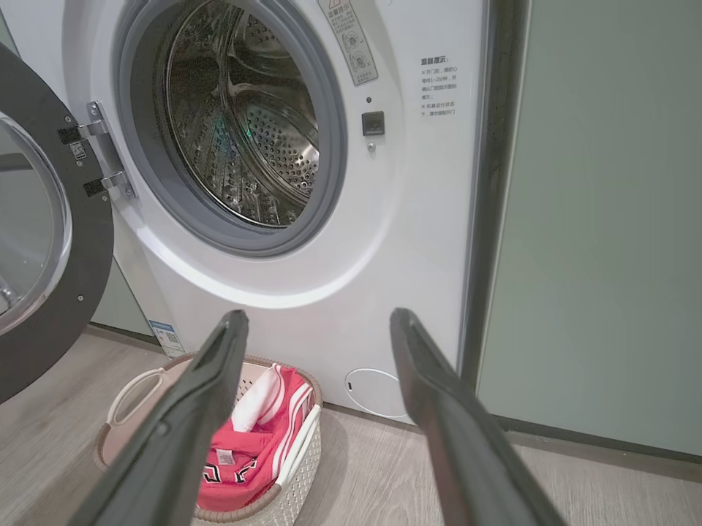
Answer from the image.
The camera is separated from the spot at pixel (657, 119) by 0.32 meters.
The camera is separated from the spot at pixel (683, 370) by 0.41 meters.
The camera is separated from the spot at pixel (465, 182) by 0.37 meters.
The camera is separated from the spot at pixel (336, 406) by 0.67 meters.
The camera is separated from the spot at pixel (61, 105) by 0.47 meters.
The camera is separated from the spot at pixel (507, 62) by 0.33 meters.
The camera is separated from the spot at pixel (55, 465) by 0.59 meters.
